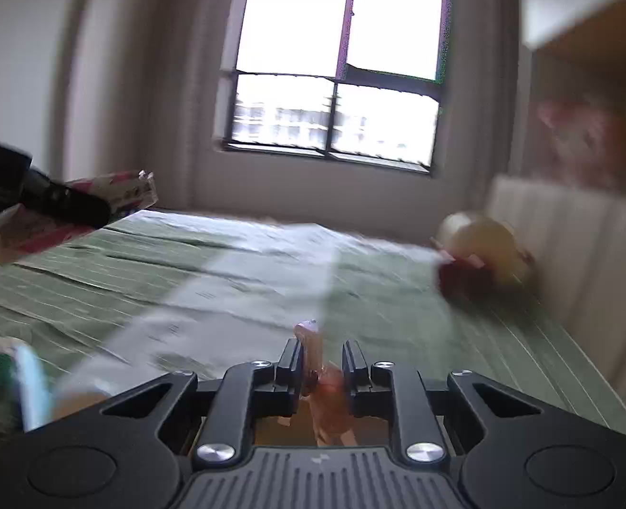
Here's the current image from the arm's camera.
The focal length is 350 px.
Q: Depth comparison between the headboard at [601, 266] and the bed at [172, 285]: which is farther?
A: Measured from the camera, the farther of the headboard at [601, 266] and the bed at [172, 285] is the bed.
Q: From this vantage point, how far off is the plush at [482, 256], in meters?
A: The camera is separated from the plush at [482, 256] by 0.789 m.
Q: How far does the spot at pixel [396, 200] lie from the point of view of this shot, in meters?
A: The distance between the lens and the spot at pixel [396, 200] is 2.086 m.
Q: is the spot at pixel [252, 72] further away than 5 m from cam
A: no
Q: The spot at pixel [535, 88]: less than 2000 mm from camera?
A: yes
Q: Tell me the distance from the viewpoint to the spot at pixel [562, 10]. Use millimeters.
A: The distance between the lens and the spot at pixel [562, 10] is 725 mm.
